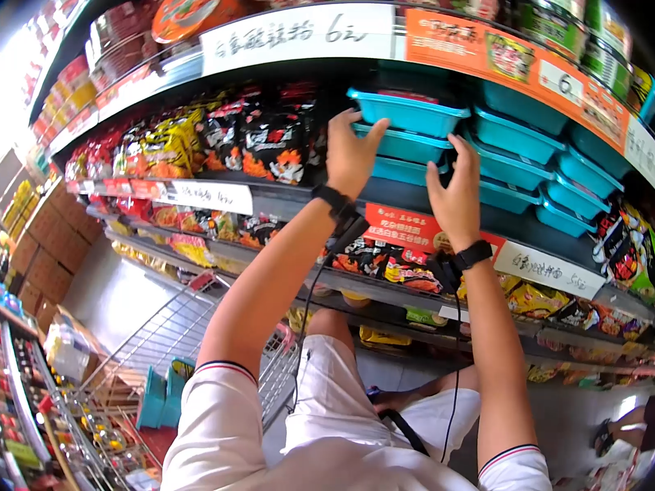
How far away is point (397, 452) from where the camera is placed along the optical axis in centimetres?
32.6

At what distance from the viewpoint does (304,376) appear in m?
0.59

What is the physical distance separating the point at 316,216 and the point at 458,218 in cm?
19.2

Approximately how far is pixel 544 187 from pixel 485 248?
0.25 metres

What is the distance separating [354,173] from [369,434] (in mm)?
544

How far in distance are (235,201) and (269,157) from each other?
12.6 centimetres

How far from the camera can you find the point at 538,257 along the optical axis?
0.33 m

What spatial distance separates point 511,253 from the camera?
14.02 inches

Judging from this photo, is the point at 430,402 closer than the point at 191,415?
No

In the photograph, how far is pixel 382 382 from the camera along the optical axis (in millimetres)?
1060

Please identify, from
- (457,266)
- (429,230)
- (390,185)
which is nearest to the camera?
(457,266)

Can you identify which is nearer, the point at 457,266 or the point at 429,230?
the point at 457,266

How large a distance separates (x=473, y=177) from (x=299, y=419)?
0.63m

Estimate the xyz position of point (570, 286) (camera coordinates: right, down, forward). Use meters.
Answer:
(0.488, 0.069, 0.320)

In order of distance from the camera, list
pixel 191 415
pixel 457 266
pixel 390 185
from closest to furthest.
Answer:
1. pixel 191 415
2. pixel 457 266
3. pixel 390 185

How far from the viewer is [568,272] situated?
31.4 cm

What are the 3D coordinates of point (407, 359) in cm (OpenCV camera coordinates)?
(36.1, 50.3, 99.8)

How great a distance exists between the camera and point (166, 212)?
2.672 ft

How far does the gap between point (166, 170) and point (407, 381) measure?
1254 millimetres

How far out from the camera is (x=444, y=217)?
322 millimetres

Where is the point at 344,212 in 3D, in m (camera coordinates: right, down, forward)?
(0.021, -0.041, 0.319)

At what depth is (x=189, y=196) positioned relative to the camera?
21.69 inches
